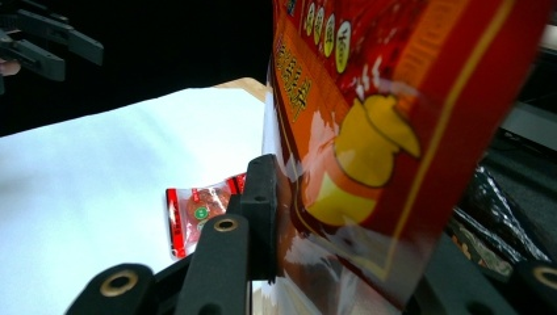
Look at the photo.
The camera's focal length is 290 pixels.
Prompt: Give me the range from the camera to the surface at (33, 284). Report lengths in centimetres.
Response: Approximately 31.2 cm.

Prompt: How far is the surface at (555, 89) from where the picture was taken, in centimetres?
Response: 136.9 cm, roughly.

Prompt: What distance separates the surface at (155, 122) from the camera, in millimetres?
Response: Roughly 556 mm.

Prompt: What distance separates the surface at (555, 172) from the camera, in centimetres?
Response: Close to 156.5 cm.

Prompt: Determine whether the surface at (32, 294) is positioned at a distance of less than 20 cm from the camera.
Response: no

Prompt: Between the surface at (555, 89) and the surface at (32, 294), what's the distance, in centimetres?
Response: Best guess: 197.6 cm.

